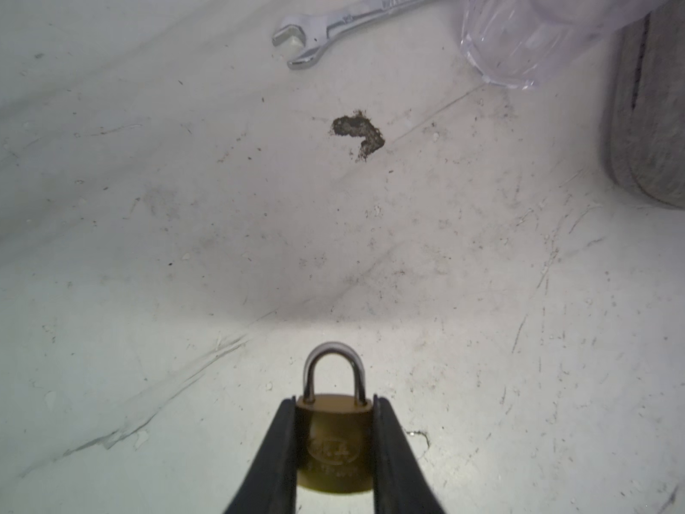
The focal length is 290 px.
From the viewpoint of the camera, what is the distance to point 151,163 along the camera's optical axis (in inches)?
6.56

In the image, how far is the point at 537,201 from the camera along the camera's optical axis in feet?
0.558

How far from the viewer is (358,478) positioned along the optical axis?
6.5 centimetres

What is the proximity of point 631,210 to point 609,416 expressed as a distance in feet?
0.361

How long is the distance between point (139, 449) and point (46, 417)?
0.056 m

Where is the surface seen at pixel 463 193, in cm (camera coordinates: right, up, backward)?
(7.0, 3.5, -16.9)

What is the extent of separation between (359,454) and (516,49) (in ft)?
0.587

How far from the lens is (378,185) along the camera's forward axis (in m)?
0.169

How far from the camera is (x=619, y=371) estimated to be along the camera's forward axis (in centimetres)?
16.7

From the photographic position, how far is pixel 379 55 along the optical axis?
6.76 inches

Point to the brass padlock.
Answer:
[335, 449]

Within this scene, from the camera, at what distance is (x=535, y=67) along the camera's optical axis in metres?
0.152

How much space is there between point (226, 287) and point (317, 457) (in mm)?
116

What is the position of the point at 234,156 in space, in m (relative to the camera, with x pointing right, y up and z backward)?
(-0.064, 0.055, -0.168)

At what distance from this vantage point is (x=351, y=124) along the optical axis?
17.0cm
